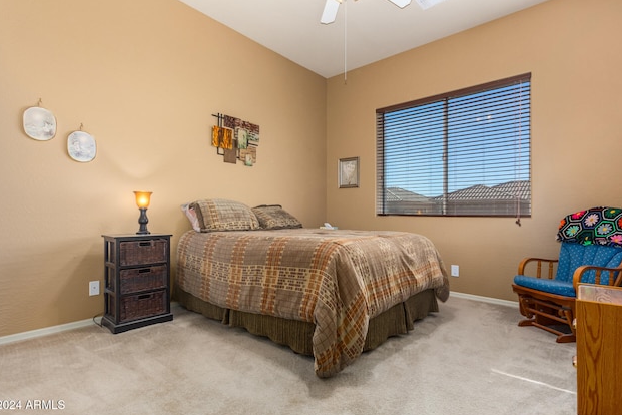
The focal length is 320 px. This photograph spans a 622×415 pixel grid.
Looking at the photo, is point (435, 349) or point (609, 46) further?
point (609, 46)

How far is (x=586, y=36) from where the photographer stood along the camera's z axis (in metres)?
2.91

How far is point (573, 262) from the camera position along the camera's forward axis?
8.99 ft

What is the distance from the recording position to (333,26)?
363 centimetres

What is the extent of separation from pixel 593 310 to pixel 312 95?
4.24m

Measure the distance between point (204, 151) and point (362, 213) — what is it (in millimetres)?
2277

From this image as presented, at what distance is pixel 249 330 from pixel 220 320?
0.44m

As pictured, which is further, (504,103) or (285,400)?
(504,103)

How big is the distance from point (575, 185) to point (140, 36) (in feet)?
14.0

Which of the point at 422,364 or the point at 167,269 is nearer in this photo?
the point at 422,364

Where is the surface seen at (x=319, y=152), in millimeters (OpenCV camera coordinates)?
(125, -839, 4916)

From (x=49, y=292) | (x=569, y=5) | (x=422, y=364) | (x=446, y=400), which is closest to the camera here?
(x=446, y=400)

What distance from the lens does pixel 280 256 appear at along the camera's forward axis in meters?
2.21

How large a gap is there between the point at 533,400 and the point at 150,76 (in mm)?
3757

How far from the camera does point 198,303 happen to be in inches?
115

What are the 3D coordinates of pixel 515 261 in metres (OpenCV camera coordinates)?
(2.12, 0.56, 3.28)

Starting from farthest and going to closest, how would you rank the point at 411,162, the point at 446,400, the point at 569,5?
the point at 411,162 > the point at 569,5 > the point at 446,400

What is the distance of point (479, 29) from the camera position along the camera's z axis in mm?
3554

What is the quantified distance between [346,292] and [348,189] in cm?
299

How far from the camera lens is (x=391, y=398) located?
1.58 m

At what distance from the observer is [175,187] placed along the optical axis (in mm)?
3274

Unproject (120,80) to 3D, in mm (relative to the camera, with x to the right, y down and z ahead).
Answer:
(-1698, -1130, 2877)

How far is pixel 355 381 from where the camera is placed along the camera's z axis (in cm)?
174
